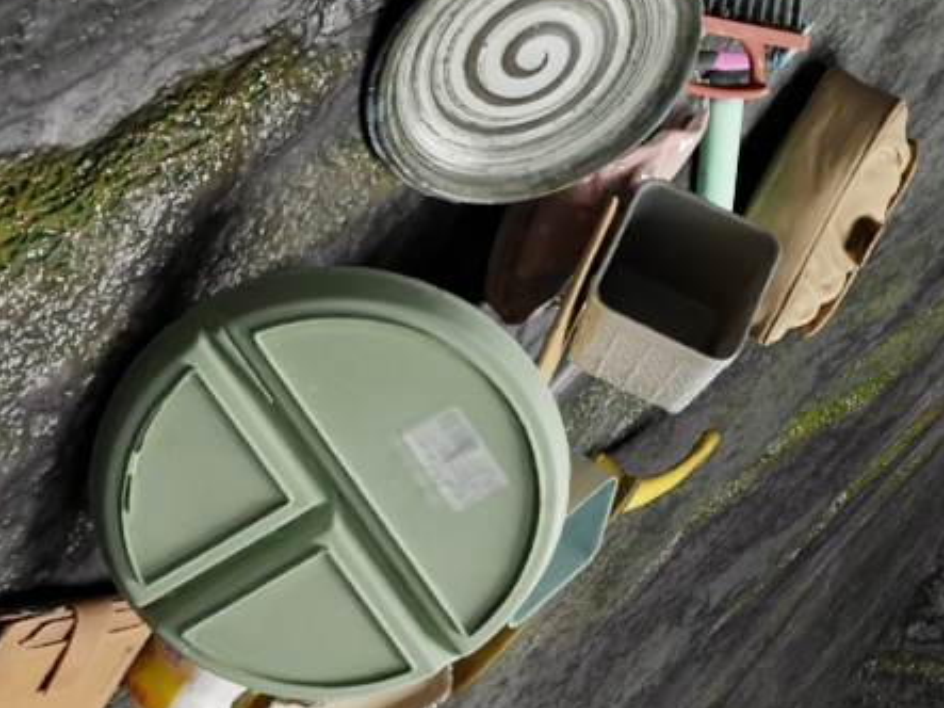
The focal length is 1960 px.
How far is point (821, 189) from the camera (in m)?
1.38
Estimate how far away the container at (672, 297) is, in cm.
114.0
